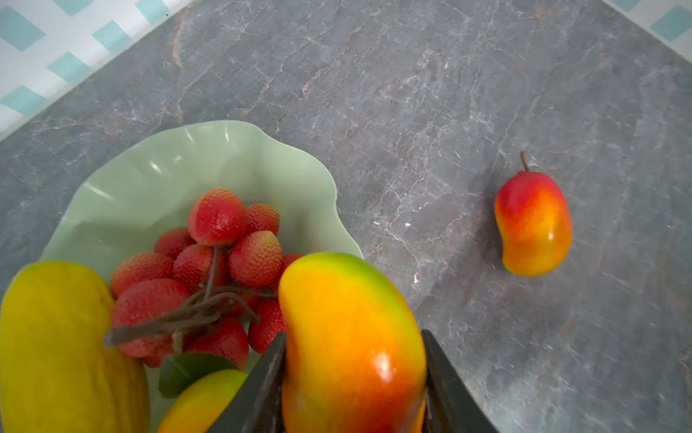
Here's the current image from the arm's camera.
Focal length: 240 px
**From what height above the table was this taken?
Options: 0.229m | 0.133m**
0.229m

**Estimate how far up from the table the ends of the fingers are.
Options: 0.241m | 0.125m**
0.125m

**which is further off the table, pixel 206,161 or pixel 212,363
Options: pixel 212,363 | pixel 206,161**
pixel 212,363

